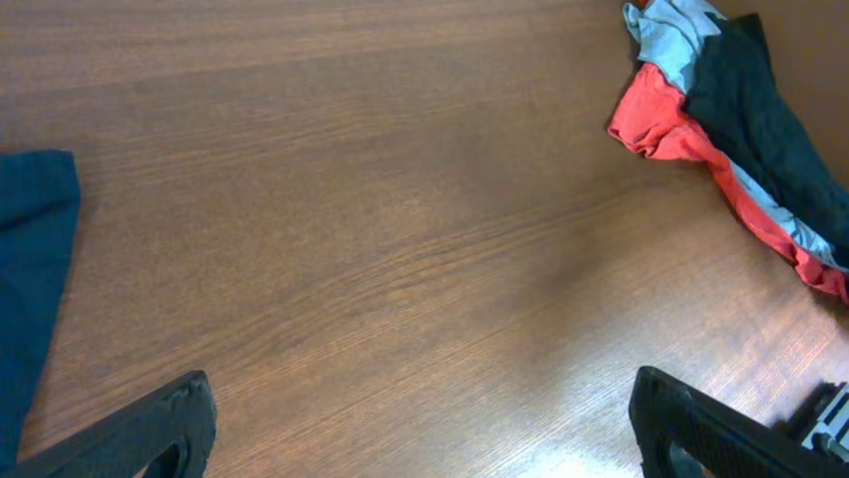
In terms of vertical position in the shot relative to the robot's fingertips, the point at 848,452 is further down.
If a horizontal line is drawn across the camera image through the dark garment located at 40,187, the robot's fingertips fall below it.
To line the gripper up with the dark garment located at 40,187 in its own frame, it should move 27 cm to the left and 3 cm down.
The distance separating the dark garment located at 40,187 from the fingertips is 35 cm.
